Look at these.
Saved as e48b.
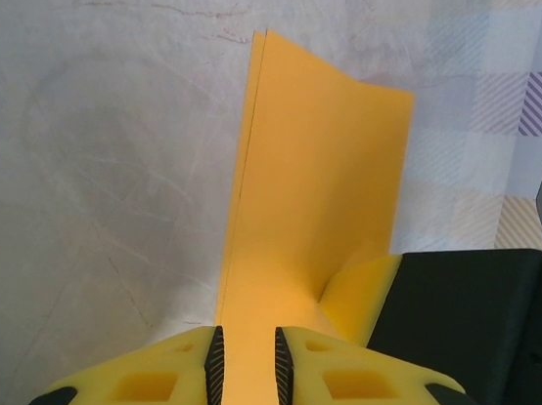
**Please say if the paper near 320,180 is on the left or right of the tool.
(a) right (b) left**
a

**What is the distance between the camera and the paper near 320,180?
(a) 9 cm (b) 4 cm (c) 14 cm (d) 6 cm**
c

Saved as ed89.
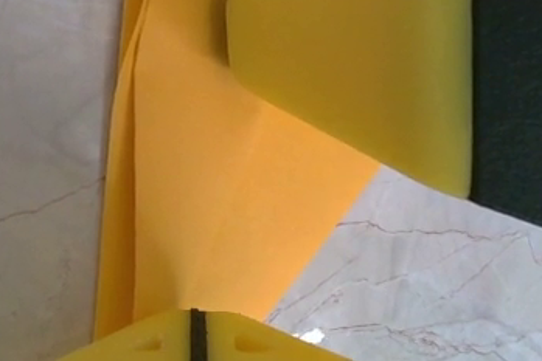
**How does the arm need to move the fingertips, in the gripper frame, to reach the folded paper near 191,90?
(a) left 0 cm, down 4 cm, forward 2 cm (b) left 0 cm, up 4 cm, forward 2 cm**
b

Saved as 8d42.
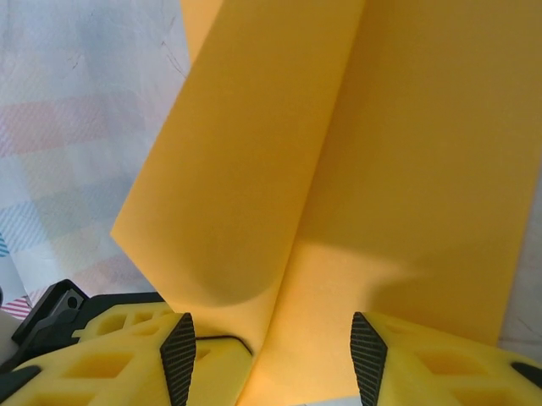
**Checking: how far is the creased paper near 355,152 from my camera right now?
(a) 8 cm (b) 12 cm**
a

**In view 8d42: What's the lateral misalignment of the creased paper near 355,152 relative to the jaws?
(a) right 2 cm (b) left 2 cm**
a

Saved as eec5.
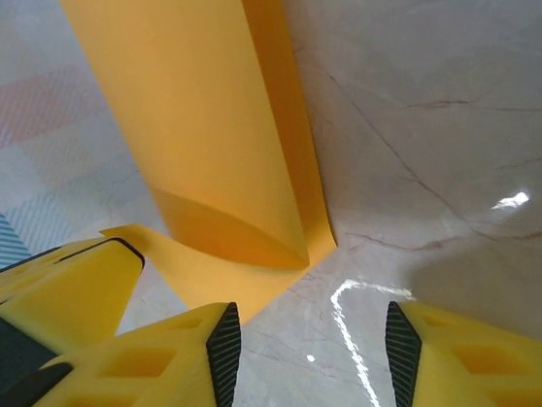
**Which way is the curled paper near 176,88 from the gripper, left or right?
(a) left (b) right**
a

